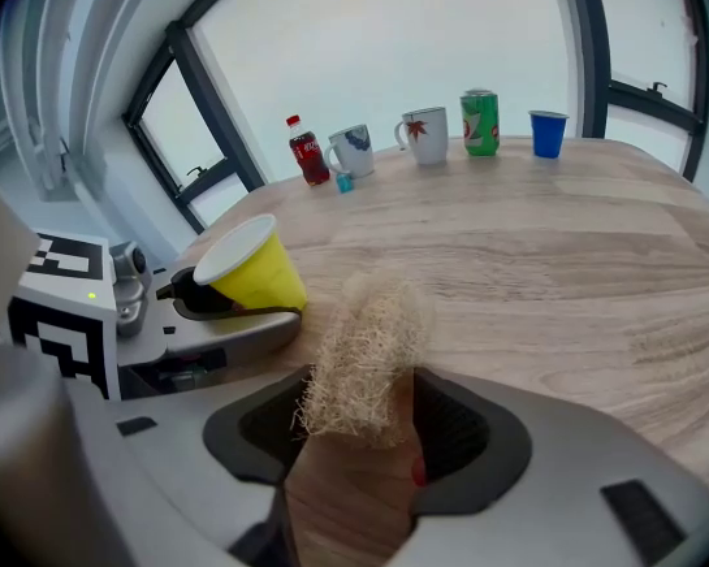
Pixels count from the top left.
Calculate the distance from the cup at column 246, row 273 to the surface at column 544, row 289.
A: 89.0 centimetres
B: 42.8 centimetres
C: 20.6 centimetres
C
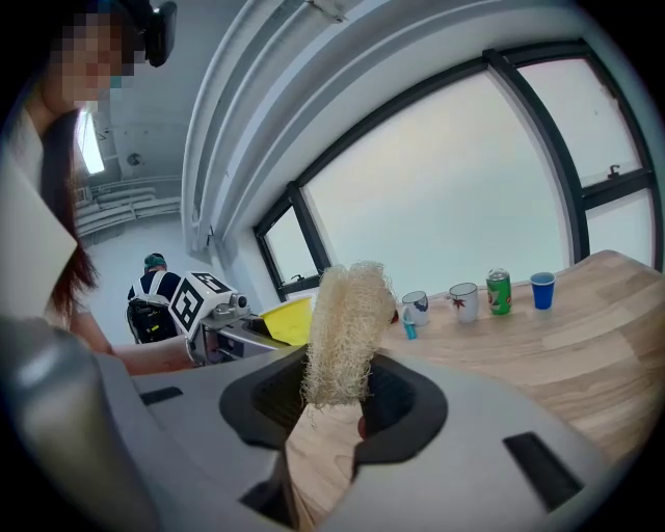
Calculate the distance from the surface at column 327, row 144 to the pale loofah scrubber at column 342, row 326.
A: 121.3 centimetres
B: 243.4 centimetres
A
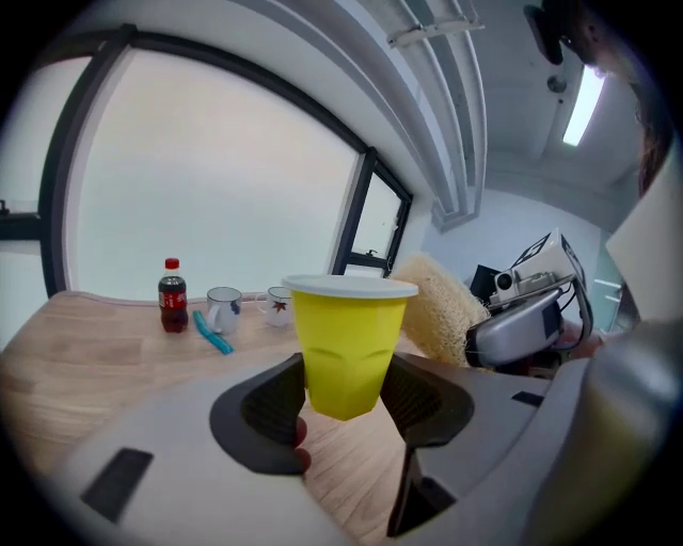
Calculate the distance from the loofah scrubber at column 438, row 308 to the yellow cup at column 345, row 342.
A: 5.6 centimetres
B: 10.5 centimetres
A
